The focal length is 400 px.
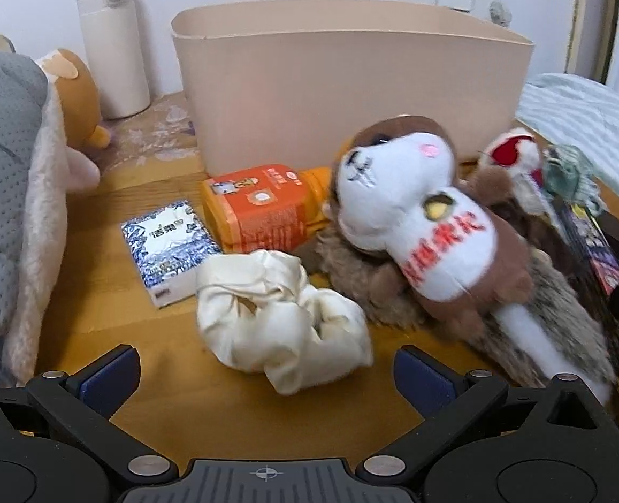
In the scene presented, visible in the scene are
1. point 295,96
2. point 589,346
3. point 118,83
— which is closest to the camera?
point 589,346

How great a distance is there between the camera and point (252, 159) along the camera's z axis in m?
0.27

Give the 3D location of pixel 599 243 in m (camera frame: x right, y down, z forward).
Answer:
(0.186, -0.006, 0.206)

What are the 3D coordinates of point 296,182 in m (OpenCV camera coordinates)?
(-0.008, -0.041, 0.234)

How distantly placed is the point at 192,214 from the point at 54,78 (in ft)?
0.65

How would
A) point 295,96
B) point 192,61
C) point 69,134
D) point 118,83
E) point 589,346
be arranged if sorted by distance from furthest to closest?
point 118,83 > point 69,134 > point 295,96 > point 192,61 > point 589,346

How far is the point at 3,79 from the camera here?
17.0 cm

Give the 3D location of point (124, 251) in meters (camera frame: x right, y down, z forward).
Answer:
(-0.120, 0.000, 0.242)

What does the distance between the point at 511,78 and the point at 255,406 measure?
0.983 feet

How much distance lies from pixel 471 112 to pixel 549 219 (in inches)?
5.11

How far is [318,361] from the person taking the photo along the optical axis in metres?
0.16

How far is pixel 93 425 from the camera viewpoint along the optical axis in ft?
0.22

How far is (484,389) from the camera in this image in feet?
0.29

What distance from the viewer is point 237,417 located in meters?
0.16

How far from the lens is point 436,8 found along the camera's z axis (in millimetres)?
385

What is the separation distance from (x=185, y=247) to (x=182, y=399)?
0.08 metres

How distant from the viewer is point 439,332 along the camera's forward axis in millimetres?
201

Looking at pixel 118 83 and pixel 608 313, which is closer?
pixel 608 313

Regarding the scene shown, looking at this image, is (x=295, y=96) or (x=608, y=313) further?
(x=295, y=96)

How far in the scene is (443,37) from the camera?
231 mm

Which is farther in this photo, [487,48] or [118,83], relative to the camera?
[118,83]

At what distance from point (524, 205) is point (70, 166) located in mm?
312

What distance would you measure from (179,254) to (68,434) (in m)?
0.15
